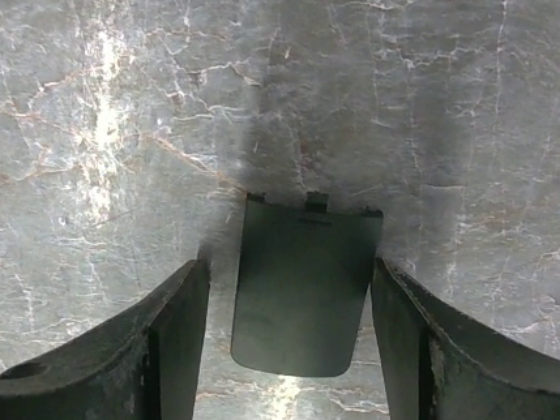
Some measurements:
Input: The spot at (187, 364) and the spot at (199, 218): which of them is farther from the lens?
Output: Looking at the spot at (187, 364) and the spot at (199, 218), the one further back is the spot at (199, 218).
Input: What's the camera's distance to the battery cover near (300, 305)? I need it in cm.
Output: The depth of the battery cover near (300, 305) is 14.9 cm.
Input: I need to know: is the spot at (157, 243) nearer the camera than the spot at (246, 43) is?
Output: no
